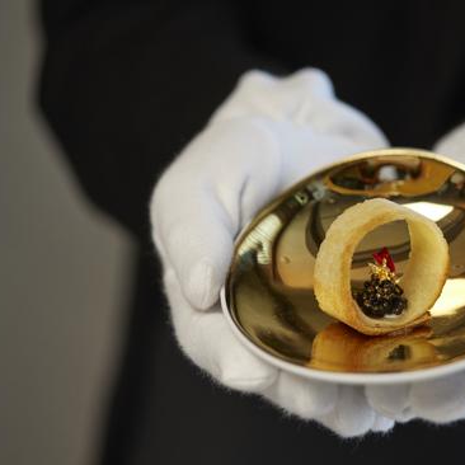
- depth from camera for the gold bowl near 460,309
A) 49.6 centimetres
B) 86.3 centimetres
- A)
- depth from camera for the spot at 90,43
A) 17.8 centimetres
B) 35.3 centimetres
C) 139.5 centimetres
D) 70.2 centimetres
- D)
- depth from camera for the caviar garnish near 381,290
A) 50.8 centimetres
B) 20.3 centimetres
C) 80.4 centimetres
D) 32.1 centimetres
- A)
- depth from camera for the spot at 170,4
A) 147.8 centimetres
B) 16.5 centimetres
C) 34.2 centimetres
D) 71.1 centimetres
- D)
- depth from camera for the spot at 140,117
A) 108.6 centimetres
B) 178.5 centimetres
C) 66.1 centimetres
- C)
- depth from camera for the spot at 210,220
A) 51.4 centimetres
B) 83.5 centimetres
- A)
